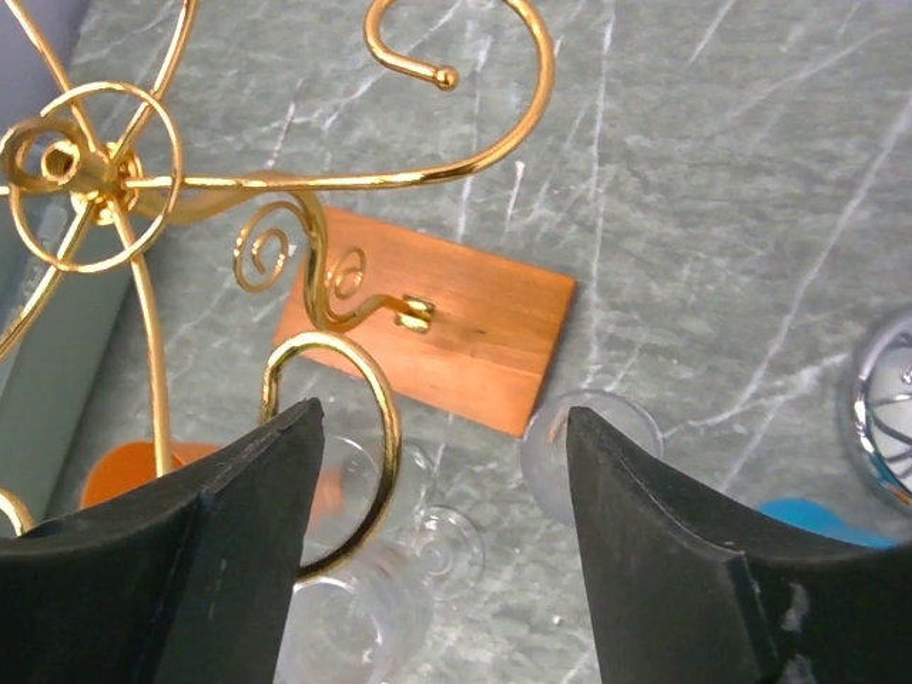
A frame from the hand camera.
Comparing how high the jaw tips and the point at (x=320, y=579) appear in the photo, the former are higher.
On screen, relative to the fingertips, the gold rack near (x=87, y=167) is higher.
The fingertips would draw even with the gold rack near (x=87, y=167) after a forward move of 72 mm.
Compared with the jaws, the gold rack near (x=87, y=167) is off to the left.
